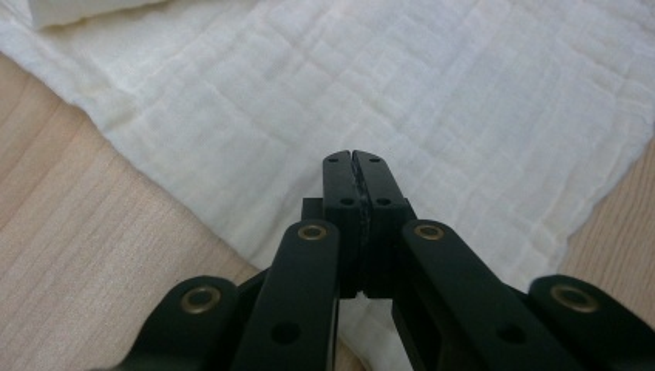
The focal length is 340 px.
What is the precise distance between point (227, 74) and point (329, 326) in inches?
3.88

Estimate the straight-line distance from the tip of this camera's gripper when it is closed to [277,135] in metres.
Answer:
0.03

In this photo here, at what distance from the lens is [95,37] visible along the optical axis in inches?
4.67

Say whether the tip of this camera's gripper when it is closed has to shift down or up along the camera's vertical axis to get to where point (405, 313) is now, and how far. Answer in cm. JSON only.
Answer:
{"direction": "down", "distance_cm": 2.5}

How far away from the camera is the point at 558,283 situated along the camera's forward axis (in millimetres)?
60

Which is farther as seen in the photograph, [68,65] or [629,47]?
[629,47]

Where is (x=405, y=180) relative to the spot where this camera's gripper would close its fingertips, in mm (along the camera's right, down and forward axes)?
(17, -4, 3)

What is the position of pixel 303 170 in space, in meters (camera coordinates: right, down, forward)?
(-0.008, -0.005, 0.113)

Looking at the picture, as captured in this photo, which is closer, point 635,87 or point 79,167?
point 79,167

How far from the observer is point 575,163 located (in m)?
0.12

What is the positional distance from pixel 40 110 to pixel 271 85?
0.251ft

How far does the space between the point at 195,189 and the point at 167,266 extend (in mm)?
25

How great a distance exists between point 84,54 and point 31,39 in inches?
0.74

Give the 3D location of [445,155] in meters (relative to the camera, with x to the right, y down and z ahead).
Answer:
(0.041, -0.011, 0.118)

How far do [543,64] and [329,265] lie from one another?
0.12 meters

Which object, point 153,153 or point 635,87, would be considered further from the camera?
point 635,87

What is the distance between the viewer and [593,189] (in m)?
0.12

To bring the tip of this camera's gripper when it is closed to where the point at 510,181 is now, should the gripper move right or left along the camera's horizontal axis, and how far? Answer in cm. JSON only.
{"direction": "right", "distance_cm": 5.5}

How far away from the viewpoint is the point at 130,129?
0.366 feet

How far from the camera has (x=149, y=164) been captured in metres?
0.11

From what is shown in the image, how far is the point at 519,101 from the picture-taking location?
126mm

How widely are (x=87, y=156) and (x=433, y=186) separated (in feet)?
0.38

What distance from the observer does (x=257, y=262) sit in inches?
4.10

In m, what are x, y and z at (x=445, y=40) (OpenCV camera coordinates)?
(0.046, -0.056, 0.129)

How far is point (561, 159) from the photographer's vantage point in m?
0.12
